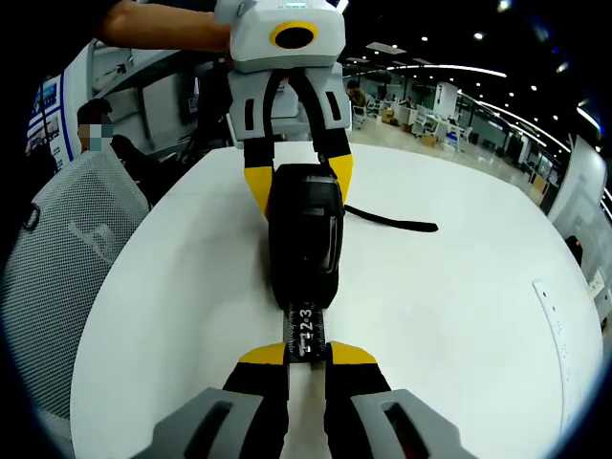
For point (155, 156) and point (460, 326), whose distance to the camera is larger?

point (155, 156)

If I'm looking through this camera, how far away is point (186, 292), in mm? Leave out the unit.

157

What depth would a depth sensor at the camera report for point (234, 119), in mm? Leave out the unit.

122

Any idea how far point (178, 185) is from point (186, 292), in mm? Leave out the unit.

256

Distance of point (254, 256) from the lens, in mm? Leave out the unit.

191

